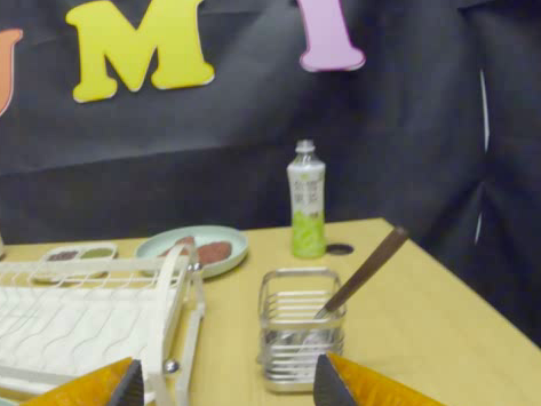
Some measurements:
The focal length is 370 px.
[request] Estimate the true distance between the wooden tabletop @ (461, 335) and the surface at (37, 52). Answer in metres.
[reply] 1.08 m.
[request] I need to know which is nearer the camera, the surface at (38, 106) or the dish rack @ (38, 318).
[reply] The dish rack @ (38, 318).
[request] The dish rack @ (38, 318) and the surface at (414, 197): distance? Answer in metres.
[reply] 0.91 m.
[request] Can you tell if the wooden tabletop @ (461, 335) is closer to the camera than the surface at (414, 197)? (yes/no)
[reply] Yes.
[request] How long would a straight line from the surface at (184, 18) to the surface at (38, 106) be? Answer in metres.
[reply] 0.45 m.
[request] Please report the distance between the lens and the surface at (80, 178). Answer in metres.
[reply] 0.83 m.
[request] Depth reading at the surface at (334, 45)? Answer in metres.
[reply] 0.83 m.
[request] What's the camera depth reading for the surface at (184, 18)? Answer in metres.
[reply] 0.78 m.
